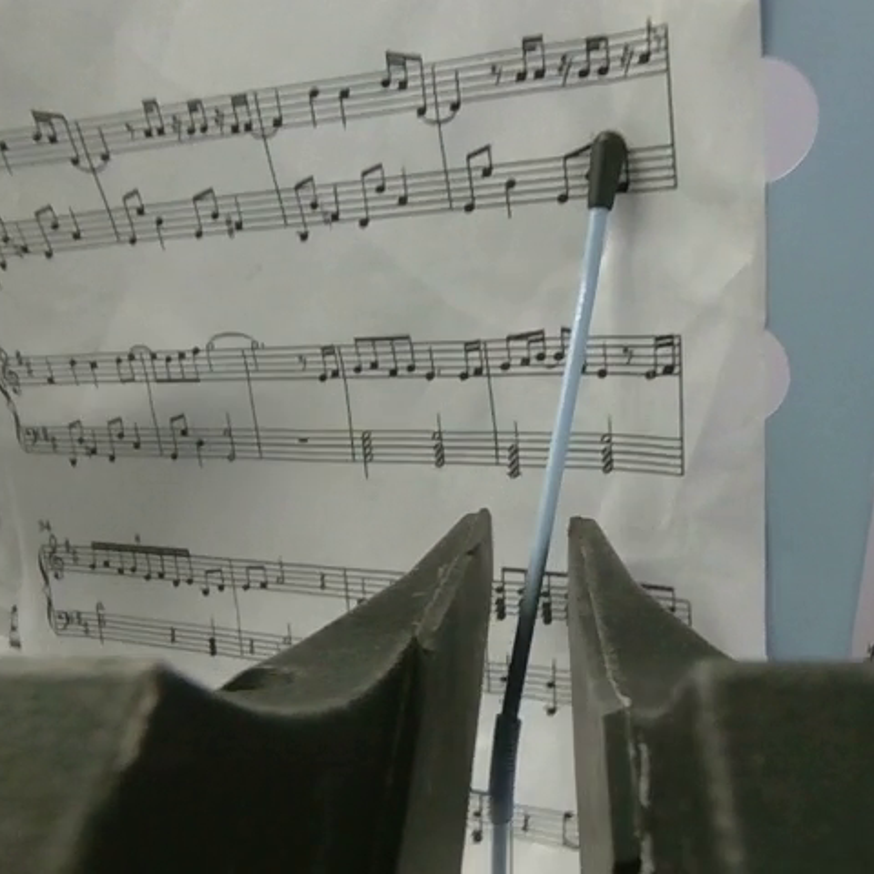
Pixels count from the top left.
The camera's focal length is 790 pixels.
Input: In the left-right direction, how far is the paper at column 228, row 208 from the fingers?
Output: 6.6cm left.
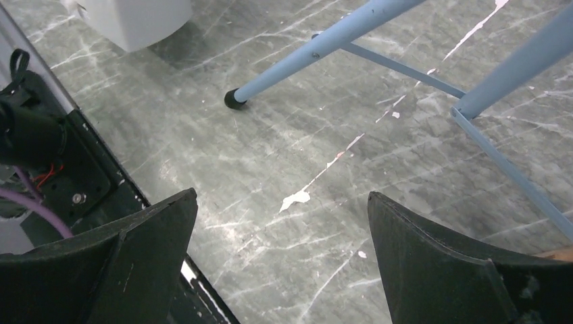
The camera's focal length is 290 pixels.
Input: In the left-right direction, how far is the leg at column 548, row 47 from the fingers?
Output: 13.6cm right.
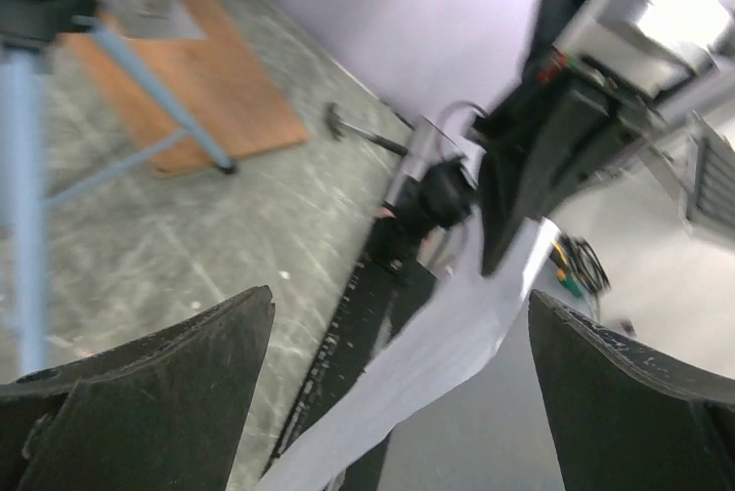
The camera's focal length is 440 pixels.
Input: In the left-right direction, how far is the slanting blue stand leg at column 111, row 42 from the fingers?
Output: 17.3cm left.
